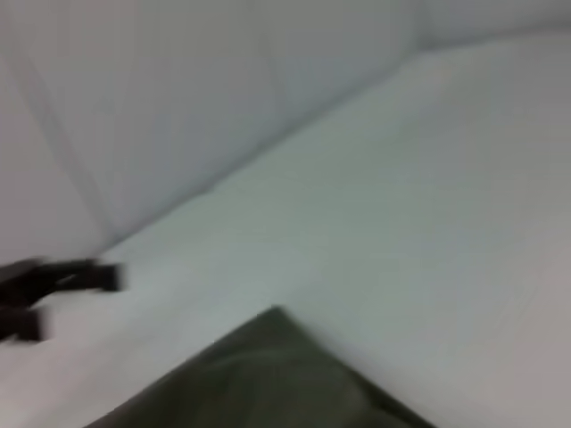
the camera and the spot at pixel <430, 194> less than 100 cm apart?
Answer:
yes
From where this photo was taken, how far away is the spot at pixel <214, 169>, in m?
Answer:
approx. 0.948 m
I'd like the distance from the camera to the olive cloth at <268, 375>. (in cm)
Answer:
approx. 39.9 cm
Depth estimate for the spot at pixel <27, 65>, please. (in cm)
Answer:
approx. 76.3 cm
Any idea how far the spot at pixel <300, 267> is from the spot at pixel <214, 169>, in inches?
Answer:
approx. 18.4 in
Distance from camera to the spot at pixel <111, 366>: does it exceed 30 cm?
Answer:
yes
